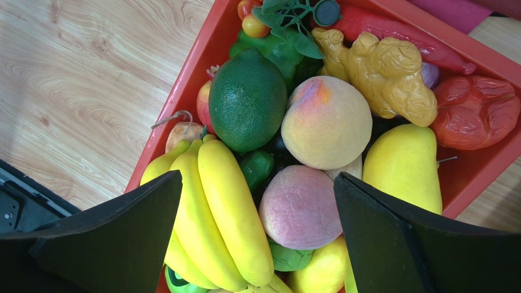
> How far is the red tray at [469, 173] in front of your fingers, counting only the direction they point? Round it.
4 cm.
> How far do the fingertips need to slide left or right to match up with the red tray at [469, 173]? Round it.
19 cm right.
